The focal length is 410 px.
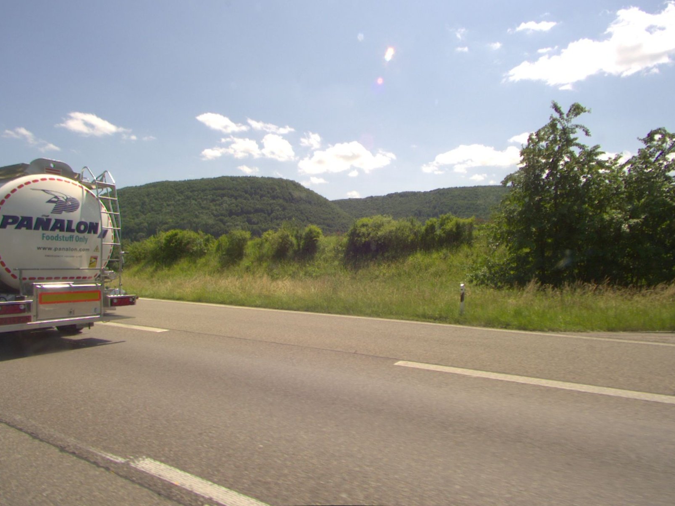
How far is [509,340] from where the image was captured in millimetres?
8678

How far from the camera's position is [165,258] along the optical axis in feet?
149

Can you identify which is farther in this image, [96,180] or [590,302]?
[590,302]

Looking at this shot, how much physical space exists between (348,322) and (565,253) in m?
11.3

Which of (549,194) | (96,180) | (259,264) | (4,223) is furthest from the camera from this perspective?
(259,264)

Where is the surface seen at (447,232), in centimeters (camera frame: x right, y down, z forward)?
(797, -141, 3004)

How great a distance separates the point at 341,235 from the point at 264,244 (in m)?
7.09

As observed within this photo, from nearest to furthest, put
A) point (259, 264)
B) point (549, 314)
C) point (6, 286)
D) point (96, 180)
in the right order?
1. point (6, 286)
2. point (96, 180)
3. point (549, 314)
4. point (259, 264)

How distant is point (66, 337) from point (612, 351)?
10.8m

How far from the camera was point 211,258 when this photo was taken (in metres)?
40.5

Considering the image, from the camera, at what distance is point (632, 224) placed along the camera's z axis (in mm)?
15279

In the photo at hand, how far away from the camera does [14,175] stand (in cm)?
735

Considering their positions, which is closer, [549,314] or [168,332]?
[168,332]

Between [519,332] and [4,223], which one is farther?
[519,332]

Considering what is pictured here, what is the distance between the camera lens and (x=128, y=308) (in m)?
8.12

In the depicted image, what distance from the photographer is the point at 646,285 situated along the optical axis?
762 inches

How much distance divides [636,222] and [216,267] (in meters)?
32.0

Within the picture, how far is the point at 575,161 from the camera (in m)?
18.0

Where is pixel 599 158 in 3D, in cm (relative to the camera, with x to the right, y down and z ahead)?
(1059, -365, 1682)

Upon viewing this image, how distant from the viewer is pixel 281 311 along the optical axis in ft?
46.0

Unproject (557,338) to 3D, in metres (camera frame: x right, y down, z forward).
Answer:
(4.88, 1.83, 9.17)

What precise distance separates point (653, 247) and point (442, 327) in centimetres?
1099

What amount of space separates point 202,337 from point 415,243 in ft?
79.5
